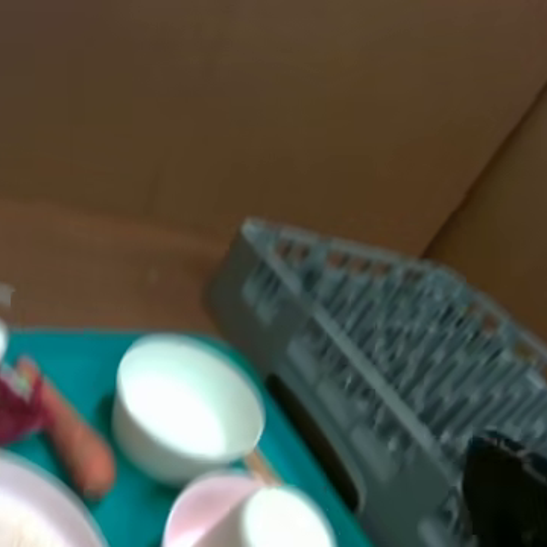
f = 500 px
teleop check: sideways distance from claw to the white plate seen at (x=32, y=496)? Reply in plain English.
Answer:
For the fingers to line up with the white plate seen at (x=32, y=496), the hand should shift 0.116m to the left.
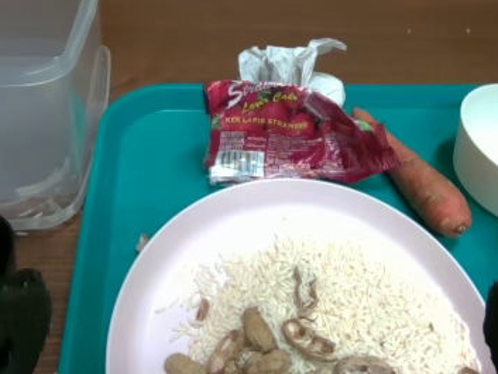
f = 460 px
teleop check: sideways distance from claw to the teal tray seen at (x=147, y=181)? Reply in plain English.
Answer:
For the fingers to line up with the teal tray seen at (x=147, y=181), the hand should shift 0.080m to the left.
